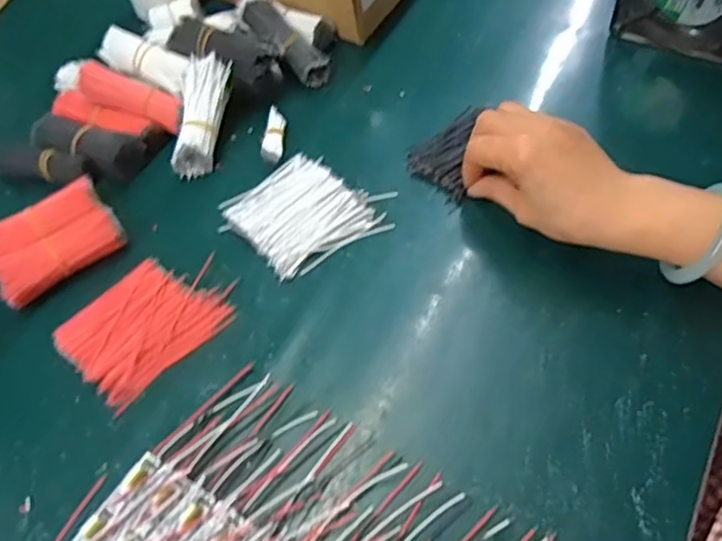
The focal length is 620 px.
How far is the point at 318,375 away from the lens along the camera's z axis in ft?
1.349

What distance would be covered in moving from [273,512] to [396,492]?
7.3 centimetres

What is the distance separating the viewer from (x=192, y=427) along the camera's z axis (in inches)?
15.86

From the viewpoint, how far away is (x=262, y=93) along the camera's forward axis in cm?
56.0

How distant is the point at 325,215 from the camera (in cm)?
48.3

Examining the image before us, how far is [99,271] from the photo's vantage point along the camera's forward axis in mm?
483

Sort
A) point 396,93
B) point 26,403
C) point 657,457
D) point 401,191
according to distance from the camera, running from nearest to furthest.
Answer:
point 657,457 < point 26,403 < point 401,191 < point 396,93

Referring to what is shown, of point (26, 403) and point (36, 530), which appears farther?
point (26, 403)

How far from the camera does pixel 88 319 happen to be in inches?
17.79

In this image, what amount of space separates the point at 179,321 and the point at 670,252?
0.332m

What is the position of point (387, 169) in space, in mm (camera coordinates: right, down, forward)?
(22, -83, 510)

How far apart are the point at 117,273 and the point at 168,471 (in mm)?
169

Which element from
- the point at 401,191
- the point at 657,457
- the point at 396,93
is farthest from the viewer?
the point at 396,93

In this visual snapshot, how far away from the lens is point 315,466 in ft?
1.246

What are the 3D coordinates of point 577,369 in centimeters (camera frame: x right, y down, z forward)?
(14.0, 6.4, 39.3)

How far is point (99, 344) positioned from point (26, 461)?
0.084m

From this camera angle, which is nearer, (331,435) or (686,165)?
(331,435)

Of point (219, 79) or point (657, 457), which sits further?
point (219, 79)

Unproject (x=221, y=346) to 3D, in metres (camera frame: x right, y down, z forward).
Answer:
(-0.097, 0.053, 0.436)

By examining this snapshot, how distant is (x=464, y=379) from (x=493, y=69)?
12.79 inches

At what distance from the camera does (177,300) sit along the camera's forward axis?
45.1 cm

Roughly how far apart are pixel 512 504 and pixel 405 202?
23.9 cm

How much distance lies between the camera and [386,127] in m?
0.538
